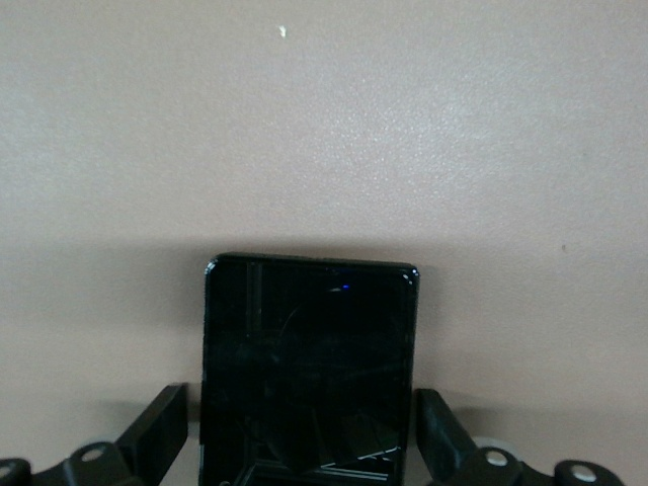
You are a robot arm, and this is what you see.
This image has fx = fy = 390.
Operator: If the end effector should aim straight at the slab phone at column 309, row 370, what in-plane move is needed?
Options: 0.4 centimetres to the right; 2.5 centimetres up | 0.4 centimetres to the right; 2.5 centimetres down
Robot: 0.4 centimetres to the right; 2.5 centimetres up
